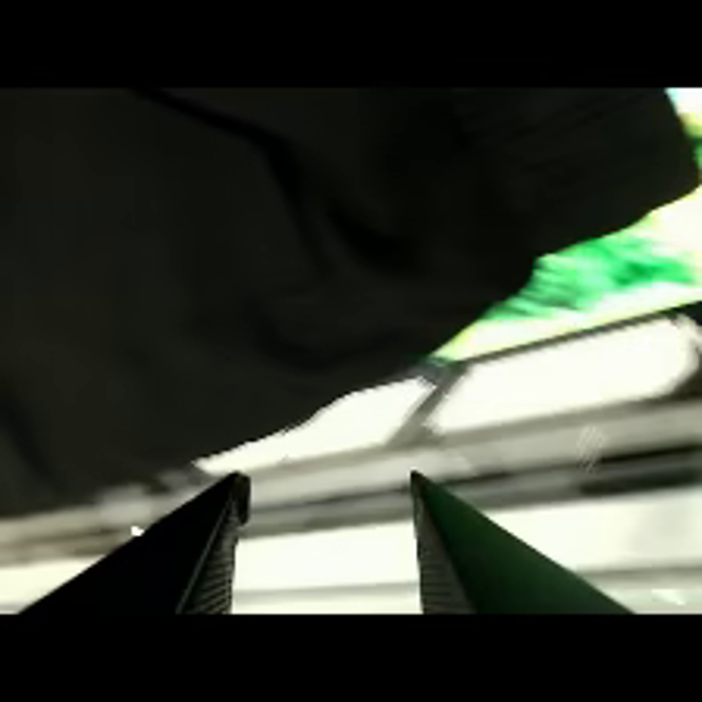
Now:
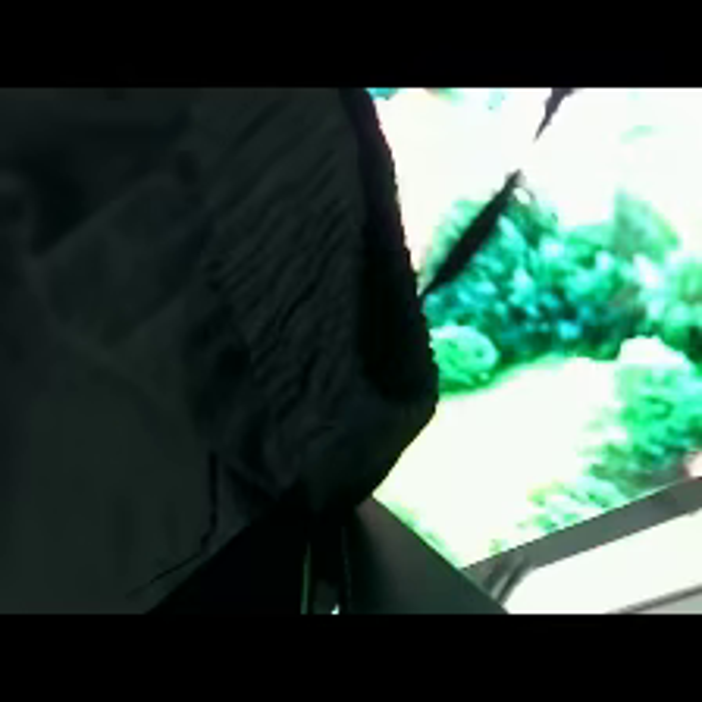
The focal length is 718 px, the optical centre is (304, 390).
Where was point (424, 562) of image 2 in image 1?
on the gripper
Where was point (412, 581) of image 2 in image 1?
on the gripper
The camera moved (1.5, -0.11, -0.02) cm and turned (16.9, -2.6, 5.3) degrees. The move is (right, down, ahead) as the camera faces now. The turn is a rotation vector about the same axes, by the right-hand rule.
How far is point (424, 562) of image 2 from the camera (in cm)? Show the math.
Same point in image 1: it moves with the camera, so can't triangulate
Depth ≈ 14.2 cm
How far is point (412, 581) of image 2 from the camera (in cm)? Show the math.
Same point in image 1: it moves with the camera, so can't triangulate
Depth ≈ 13.3 cm
